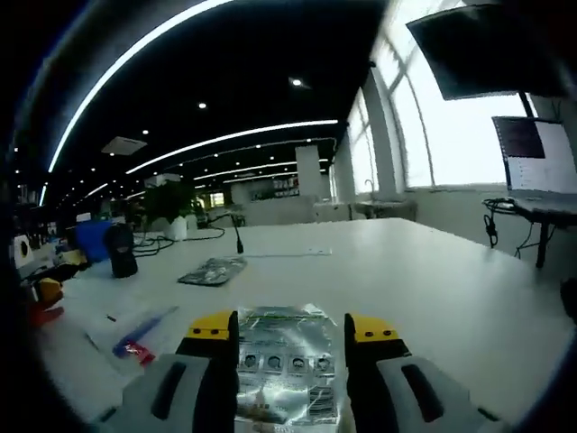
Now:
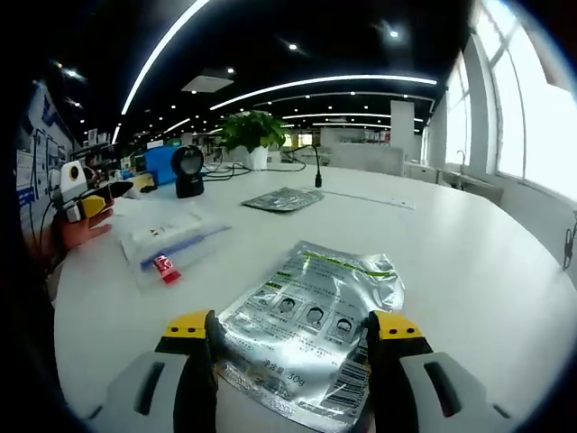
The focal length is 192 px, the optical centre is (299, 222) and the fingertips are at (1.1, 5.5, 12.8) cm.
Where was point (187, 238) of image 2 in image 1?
[145, 322]
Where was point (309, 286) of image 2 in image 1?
[261, 341]
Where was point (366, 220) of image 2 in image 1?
[292, 277]
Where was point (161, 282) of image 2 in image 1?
[141, 365]
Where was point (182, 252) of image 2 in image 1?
[147, 336]
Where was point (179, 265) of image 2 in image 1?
[150, 348]
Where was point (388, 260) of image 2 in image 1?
[316, 307]
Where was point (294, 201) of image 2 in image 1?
[223, 272]
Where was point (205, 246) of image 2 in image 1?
[163, 328]
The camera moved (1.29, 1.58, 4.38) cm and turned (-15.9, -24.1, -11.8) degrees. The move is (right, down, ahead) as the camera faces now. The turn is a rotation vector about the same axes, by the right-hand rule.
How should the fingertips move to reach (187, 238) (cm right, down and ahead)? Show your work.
Same point in image 1: (145, 322)
Lens distortion: too large to triangulate
Depth ≈ 20.7 cm
Right of the camera ≈ -13.8 cm
Down from the camera ≈ 1.9 cm
From the fingertips = (right, down, depth) - fingertips = (-13.8, 1.9, 20.7) - (1.1, 5.5, 12.8) = (-14.9, -3.6, 7.9) cm
Would closing now pinch that exact spot? no
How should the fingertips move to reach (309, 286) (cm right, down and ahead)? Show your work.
Same point in image 1: (261, 341)
Lens distortion: too large to triangulate
Depth ≈ 13.6 cm
Right of the camera ≈ 0.8 cm
Down from the camera ≈ 4.7 cm
From the fingertips = (right, down, depth) - fingertips = (0.8, 4.7, 13.6) - (1.1, 5.5, 12.8) = (-0.3, -0.8, 0.8) cm
Would closing now pinch that exact spot? maybe
